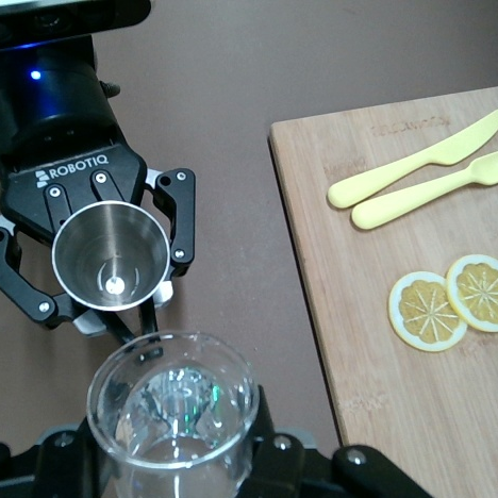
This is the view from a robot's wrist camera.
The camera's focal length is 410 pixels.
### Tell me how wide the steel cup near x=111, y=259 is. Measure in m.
About 0.048 m, judging by the image.

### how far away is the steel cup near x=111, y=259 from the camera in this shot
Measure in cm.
It's about 19.1 cm away.

